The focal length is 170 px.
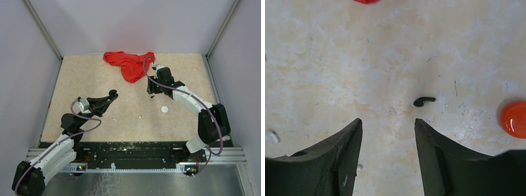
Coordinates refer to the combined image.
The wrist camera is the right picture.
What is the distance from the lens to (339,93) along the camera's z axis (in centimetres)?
28.2

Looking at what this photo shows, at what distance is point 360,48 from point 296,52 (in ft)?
0.412

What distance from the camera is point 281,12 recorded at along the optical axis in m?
0.295

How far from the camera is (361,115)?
0.276 m

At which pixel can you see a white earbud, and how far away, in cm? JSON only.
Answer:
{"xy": [271, 135], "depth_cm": 32.3}

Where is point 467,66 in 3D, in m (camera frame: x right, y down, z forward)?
(0.102, -0.045, 0.234)

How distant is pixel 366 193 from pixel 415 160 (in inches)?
4.25

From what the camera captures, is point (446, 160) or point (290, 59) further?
point (290, 59)

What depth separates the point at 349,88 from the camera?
0.277m

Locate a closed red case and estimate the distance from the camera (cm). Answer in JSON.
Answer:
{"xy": [515, 119], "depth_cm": 21.0}

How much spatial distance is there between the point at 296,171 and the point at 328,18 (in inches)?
11.37

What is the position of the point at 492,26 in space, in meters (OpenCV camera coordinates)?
(0.131, -0.097, 0.224)

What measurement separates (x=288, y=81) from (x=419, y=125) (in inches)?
11.09

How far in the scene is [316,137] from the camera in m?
0.299

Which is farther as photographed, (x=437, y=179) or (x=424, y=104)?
(x=424, y=104)

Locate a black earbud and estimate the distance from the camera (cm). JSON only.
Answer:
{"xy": [422, 101], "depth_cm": 25.0}

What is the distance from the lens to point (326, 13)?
27.6cm

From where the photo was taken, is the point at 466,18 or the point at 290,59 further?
the point at 290,59

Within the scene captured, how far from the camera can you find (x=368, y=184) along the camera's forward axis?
283 mm

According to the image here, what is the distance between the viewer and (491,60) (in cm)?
22.7
